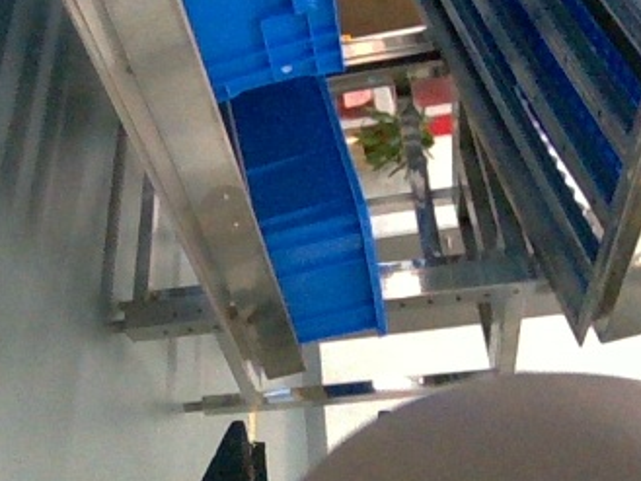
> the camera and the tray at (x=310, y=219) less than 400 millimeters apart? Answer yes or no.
no
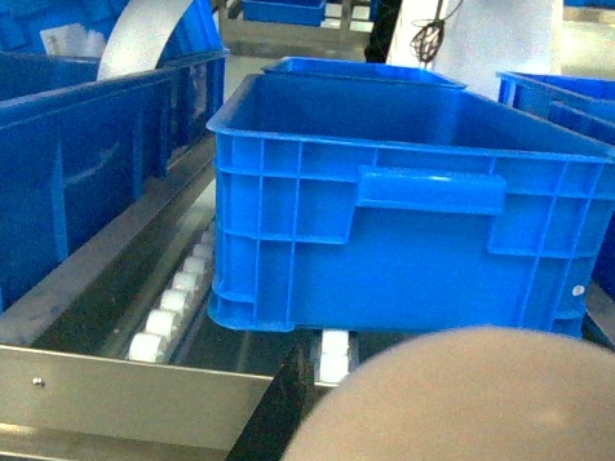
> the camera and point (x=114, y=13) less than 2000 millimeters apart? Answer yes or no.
yes
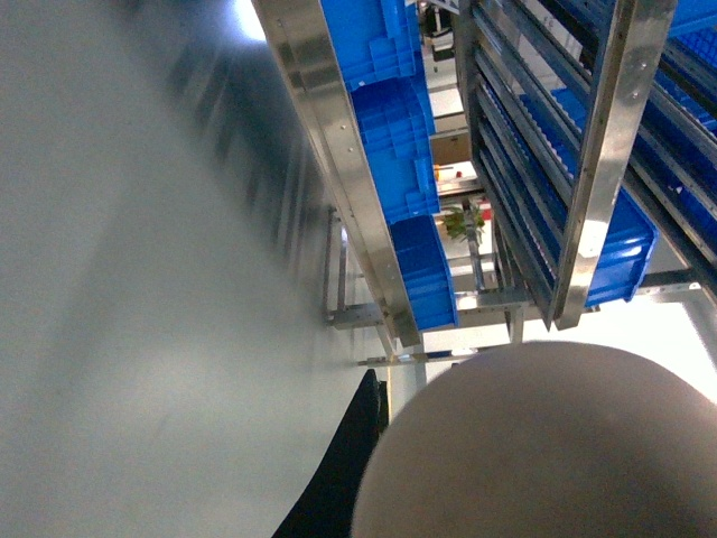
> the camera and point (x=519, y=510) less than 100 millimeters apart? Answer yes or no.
yes
